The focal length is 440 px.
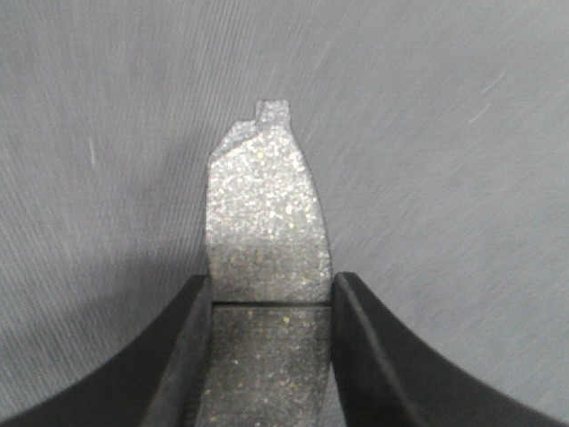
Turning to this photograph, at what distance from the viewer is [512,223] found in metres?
0.202

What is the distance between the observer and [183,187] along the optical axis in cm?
14.8

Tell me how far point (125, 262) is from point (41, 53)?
2.70 inches

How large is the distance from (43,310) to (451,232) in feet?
0.514

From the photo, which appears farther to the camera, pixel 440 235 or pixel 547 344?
pixel 547 344

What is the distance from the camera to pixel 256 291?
0.381ft

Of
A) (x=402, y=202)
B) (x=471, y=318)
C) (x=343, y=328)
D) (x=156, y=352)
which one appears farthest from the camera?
(x=471, y=318)

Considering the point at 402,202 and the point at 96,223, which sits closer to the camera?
the point at 96,223

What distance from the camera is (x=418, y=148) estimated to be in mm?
180

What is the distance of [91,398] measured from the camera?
0.064 metres

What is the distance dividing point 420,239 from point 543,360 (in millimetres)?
96

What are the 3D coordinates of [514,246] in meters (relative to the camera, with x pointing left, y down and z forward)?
(-0.104, 0.015, 0.204)

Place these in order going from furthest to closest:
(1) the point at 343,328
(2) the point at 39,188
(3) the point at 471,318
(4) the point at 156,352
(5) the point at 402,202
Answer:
1. (3) the point at 471,318
2. (5) the point at 402,202
3. (2) the point at 39,188
4. (1) the point at 343,328
5. (4) the point at 156,352

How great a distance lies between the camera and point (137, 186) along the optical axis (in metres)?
0.143

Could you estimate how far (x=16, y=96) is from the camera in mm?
127

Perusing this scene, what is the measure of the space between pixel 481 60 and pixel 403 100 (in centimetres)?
4.2

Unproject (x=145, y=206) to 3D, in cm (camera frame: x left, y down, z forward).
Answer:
(4.6, -0.2, 14.5)

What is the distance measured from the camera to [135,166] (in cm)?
14.2

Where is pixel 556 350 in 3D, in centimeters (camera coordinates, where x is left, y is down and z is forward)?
(-13.2, 6.6, 22.2)

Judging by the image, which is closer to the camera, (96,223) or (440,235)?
(96,223)

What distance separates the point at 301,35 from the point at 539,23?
0.374 ft

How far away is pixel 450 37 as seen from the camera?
17.9 cm

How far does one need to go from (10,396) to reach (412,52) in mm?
184
